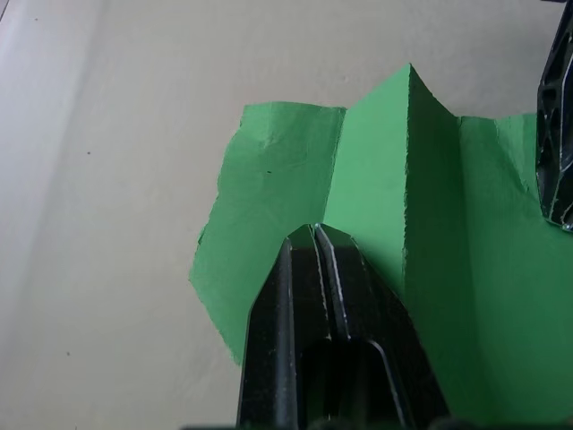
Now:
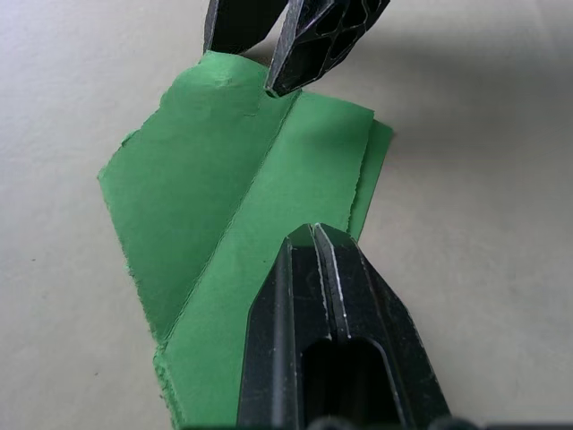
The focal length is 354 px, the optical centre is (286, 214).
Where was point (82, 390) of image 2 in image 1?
out of view
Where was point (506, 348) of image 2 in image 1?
out of view
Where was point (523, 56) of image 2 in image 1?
out of view
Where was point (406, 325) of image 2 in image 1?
on the gripper
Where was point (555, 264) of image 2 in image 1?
out of view
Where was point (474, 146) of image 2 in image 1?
out of view
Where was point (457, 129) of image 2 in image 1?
out of view
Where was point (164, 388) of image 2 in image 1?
out of view
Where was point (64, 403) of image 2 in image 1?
out of view
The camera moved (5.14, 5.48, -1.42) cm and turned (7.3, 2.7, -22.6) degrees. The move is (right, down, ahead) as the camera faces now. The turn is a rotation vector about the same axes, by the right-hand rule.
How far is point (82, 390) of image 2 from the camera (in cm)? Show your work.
Match in image 1: out of view, so can't triangulate
Depth by eye ≈ 7.9 cm
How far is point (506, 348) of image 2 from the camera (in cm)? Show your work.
Match in image 1: out of view, so can't triangulate
Depth by eye ≈ 9.8 cm
